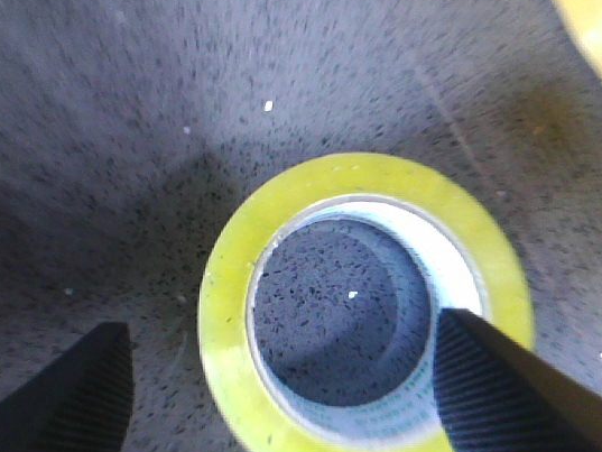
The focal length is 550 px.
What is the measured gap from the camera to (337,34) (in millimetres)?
263

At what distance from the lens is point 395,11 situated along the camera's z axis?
0.27m

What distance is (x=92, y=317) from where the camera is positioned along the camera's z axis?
0.755 ft

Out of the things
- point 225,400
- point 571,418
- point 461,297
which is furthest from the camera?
point 461,297

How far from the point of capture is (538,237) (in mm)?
255

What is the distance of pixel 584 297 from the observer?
0.25 meters

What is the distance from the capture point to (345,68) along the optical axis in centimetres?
26.1

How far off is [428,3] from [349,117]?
0.236ft

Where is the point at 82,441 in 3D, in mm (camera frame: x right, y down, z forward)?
(-34, 33, 86)

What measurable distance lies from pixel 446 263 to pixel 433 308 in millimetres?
37

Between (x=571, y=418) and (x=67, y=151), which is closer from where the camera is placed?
(x=571, y=418)

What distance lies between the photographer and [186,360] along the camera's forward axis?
23.5 cm

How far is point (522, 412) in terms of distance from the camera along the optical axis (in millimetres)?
81

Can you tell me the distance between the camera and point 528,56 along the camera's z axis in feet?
0.88

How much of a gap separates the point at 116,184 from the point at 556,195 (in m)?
0.20

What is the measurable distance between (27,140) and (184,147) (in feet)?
0.22

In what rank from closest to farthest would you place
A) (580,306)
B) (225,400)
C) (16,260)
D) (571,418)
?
1. (571,418)
2. (225,400)
3. (16,260)
4. (580,306)

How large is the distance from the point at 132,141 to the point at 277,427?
0.14 metres

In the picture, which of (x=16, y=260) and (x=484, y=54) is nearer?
(x=16, y=260)

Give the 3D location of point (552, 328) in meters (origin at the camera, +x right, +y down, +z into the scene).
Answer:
(0.111, 0.045, 0.247)

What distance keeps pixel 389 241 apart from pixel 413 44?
0.10 metres

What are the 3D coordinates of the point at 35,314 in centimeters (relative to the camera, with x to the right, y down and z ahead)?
(-10.9, 3.6, 22.7)

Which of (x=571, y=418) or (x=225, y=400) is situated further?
(x=225, y=400)
